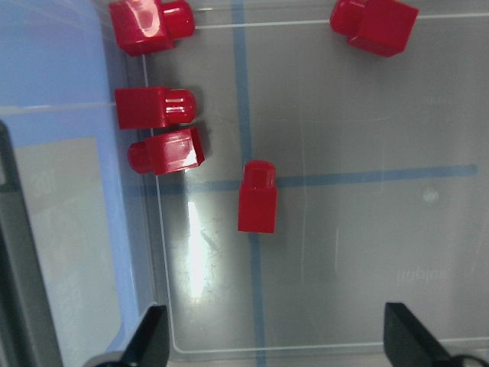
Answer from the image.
From the wrist camera's point of view, how high or low is the red block at [258, 195] relative to the gripper's aim? Use cm. Use a full sentence. Answer: In tool coordinates, the vertical delta from the gripper's pointing axis to the red block at [258, 195] is 3.5 cm up.
How far ahead along the tool axis is the red block at [258, 195] from the TCP? Use cm. Use a full sentence. Answer: The axial distance from the jaws to the red block at [258, 195] is 12.7 cm.
